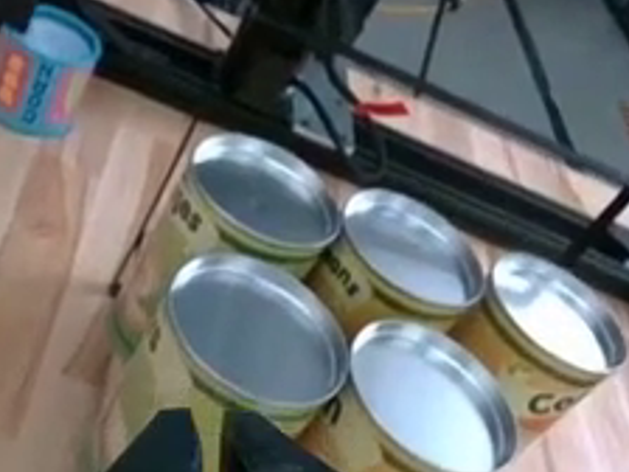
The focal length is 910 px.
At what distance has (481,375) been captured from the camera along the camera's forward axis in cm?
35.2

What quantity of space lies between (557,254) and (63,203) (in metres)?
0.41

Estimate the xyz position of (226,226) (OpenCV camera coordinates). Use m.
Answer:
(-0.035, -0.004, 0.351)

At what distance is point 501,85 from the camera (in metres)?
3.40

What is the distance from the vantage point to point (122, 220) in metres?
0.55

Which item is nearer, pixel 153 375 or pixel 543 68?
pixel 153 375

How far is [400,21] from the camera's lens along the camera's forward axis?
3.36 m

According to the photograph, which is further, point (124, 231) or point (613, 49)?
point (613, 49)

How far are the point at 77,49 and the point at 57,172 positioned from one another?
78 mm

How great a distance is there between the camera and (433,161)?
75.1 cm

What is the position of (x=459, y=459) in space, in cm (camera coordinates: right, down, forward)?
(4.7, 7.5, 31.4)

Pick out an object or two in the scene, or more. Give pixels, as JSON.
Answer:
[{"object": "cans", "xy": [206, 464]}]

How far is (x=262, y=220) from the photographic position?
1.179 ft

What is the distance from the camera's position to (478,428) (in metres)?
0.33

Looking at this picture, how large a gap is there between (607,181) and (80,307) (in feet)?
1.96

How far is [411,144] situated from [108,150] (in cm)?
25.8

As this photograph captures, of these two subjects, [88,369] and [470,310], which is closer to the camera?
[470,310]

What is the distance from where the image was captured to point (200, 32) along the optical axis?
77.4cm
